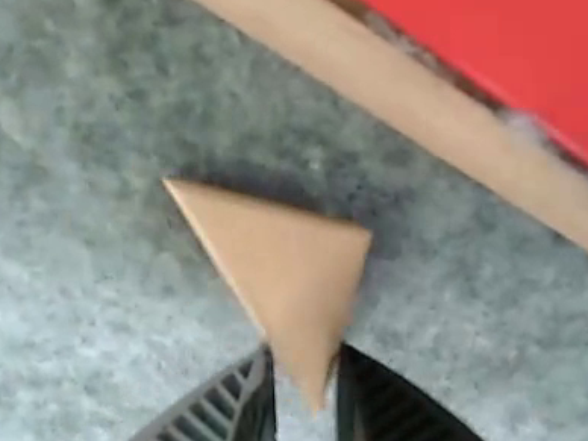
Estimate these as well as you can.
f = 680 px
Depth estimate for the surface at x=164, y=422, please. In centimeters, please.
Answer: Its depth is about 10.5cm.
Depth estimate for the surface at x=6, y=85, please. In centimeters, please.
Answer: Its depth is about 11.7cm.
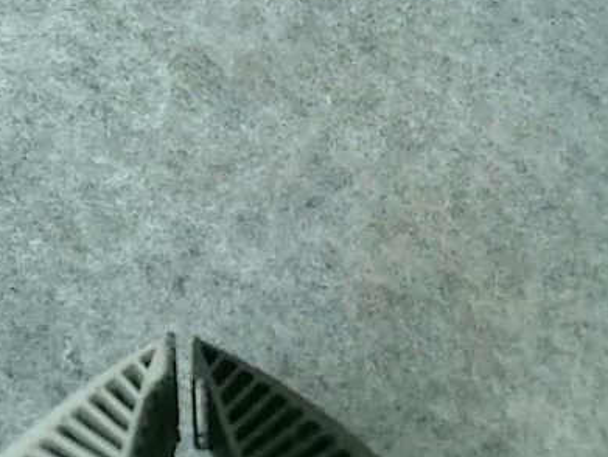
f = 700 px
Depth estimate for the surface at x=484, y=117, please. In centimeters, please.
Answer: Its depth is about 21.9cm.
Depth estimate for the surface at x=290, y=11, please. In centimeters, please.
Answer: Its depth is about 21.4cm.
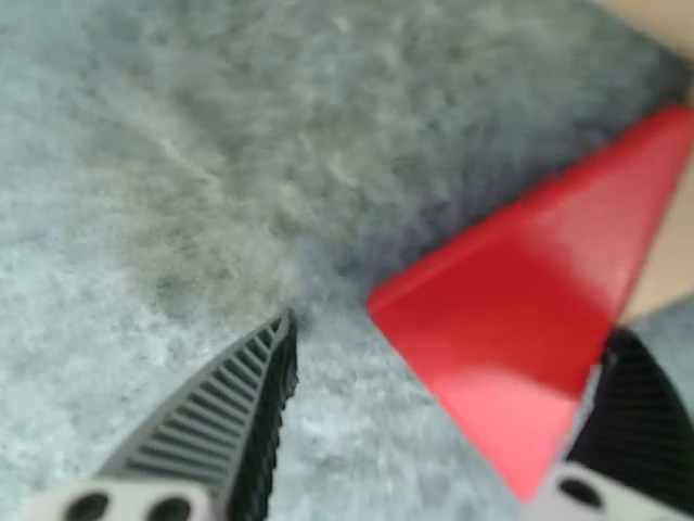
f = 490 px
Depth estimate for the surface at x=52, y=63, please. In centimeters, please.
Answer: Its depth is about 10.6cm.
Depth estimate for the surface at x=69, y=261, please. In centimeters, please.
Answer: Its depth is about 12.2cm.
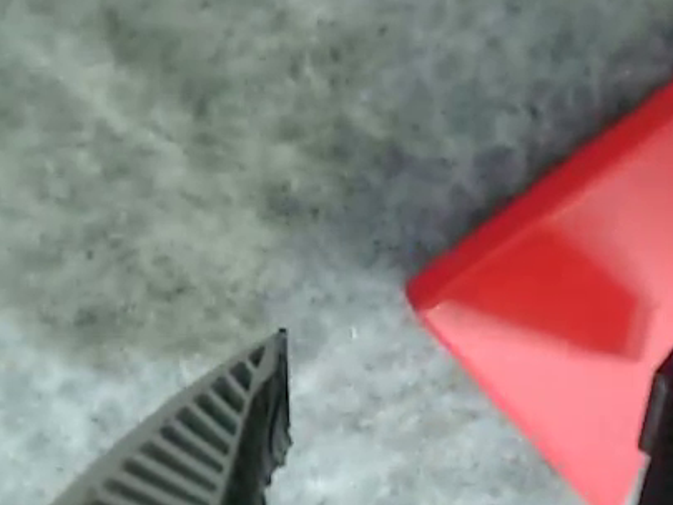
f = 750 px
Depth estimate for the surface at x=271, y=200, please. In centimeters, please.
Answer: Its depth is about 11.6cm.
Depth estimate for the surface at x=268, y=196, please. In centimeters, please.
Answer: Its depth is about 11.6cm.
